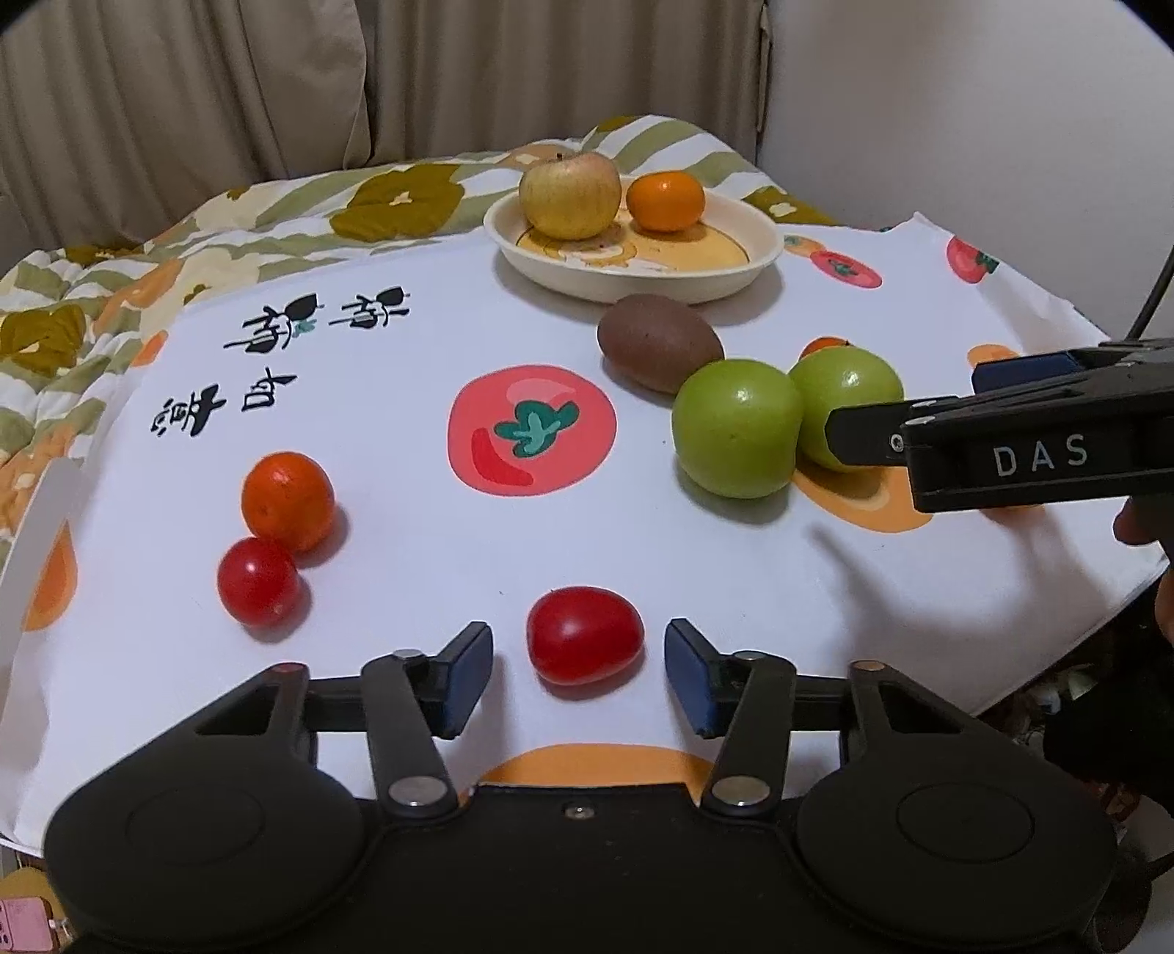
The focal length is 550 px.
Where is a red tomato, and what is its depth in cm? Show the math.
Position in the image: (585, 635)
Edges: (526, 638), (644, 638)
Span in the image = 644 - 526 = 118 px
True span ~ 3.4 cm
Distance from the camera = focal length * true span / span in the image = 550 * 3.4 / 118 = 15.8 cm
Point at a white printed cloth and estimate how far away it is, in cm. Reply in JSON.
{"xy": [441, 558], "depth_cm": 19.7}
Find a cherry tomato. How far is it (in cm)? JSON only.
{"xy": [259, 582], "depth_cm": 16.2}
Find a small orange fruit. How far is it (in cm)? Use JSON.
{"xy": [288, 501], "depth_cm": 17.7}
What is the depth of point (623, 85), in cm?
110.6
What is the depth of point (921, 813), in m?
0.05
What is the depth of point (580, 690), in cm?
16.4
